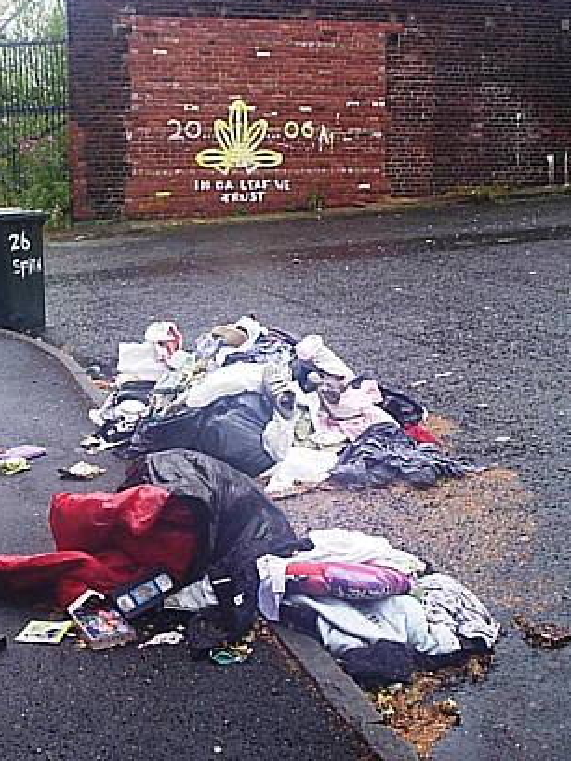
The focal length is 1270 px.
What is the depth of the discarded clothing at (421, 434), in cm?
621.9
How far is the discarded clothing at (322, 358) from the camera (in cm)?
635.5
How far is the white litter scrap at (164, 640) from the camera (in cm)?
393.4
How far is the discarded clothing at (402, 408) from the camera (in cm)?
626.6
